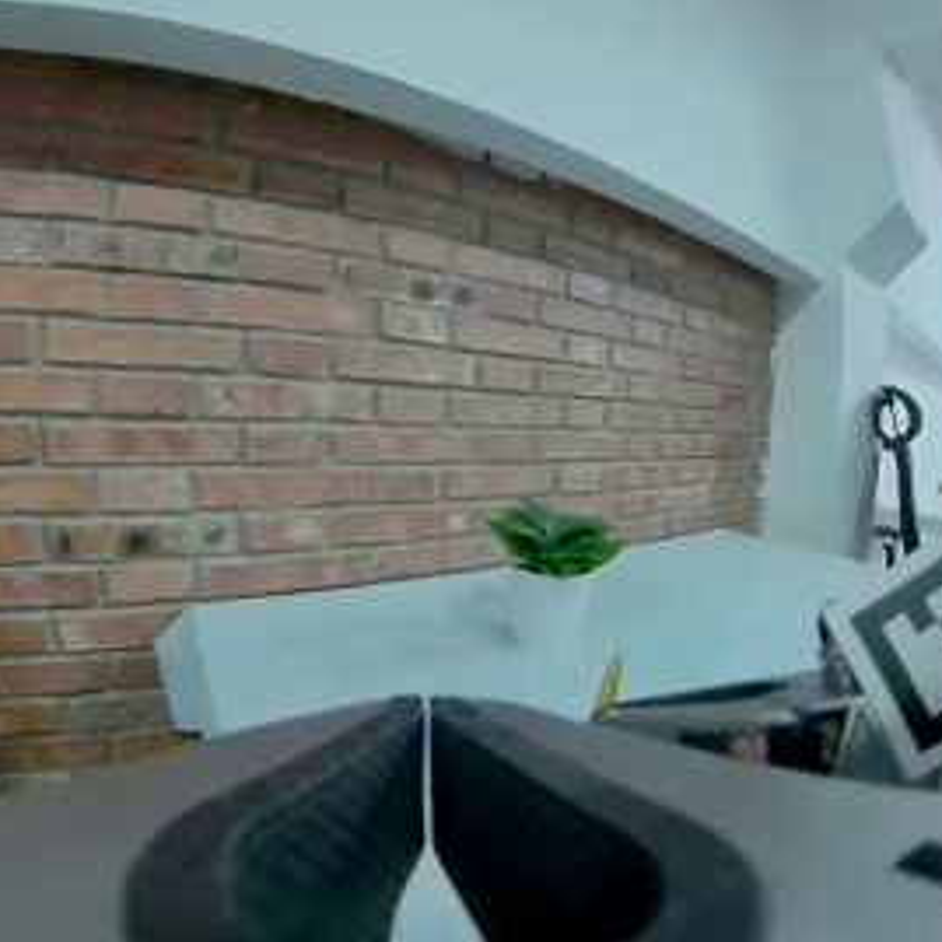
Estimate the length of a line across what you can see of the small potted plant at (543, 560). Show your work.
Real span ≈ 14.2 cm
Edges: (512, 624), (567, 515)
Apparent span = √((567 - 512)² + (624 - 515)²) = 122 px
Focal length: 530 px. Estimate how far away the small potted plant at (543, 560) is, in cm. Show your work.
Distance = focal length · real span / apparent span = 530 · 14.2 / 122 = 61.7 cm
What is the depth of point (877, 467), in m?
1.369
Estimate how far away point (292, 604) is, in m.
0.670
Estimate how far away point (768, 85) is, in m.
1.042
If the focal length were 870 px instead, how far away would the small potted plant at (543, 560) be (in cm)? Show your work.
Distance = focal length · real span / apparent span = 870 · 14.2 / 122 = 101.3 cm
